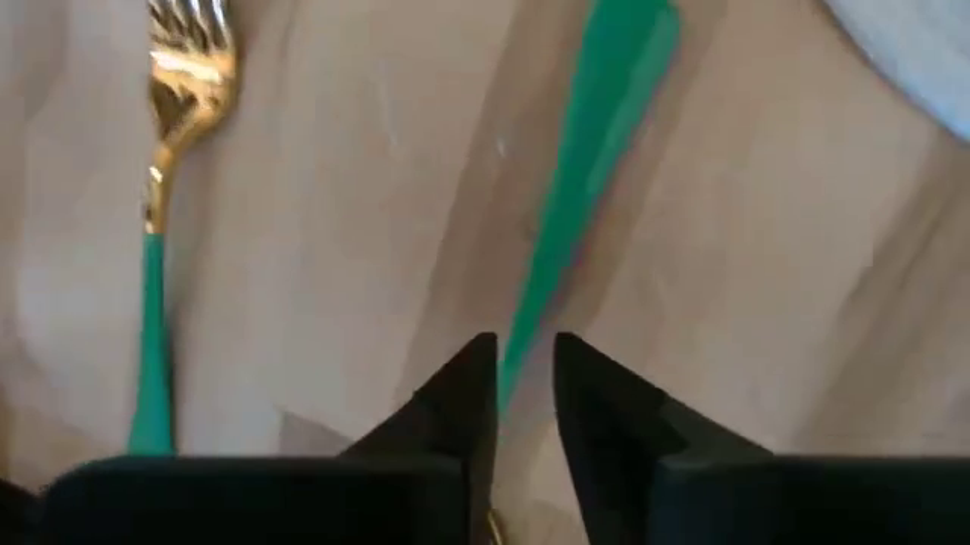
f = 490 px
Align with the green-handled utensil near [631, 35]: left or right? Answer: It's right for the green-handled utensil near [631, 35].
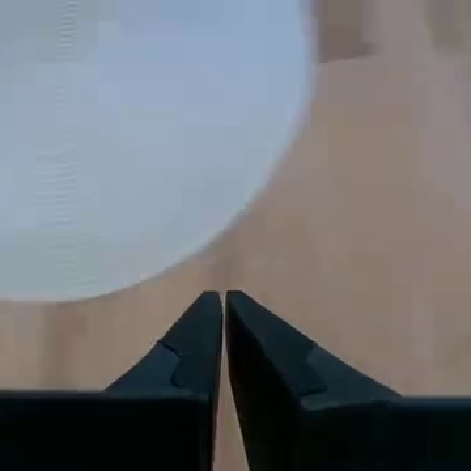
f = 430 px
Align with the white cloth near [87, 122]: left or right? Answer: It's left for the white cloth near [87, 122].
